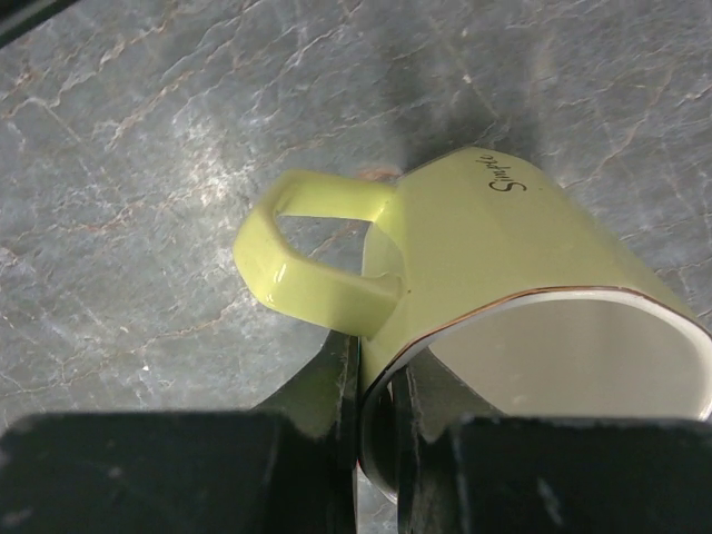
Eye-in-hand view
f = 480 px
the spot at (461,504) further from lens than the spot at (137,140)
no
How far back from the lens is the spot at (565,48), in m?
0.178 m
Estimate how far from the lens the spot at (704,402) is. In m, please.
0.109 m
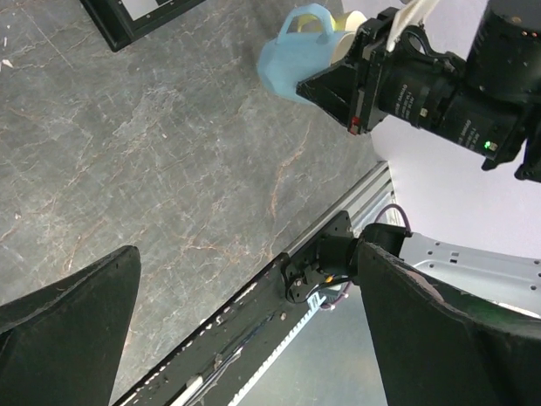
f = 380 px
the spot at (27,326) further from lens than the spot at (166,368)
no
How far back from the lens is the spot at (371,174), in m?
0.788 m
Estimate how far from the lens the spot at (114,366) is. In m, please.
0.118 m
